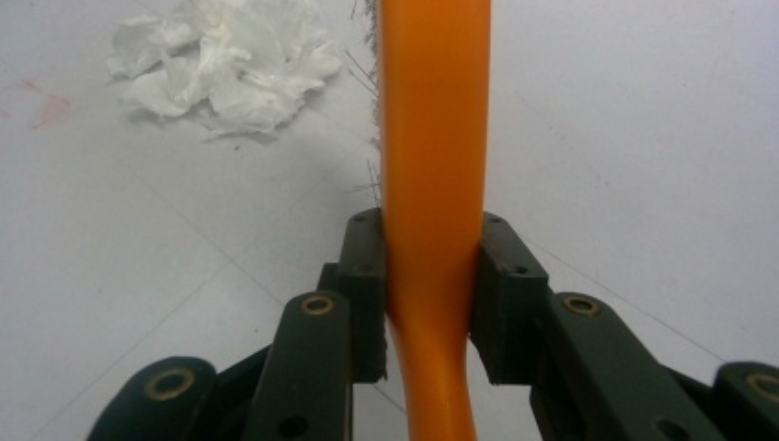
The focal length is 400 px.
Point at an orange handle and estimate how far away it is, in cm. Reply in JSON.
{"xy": [434, 32], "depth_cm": 7.8}
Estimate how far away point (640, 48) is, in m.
0.26
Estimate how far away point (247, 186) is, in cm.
19.8
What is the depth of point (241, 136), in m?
0.21
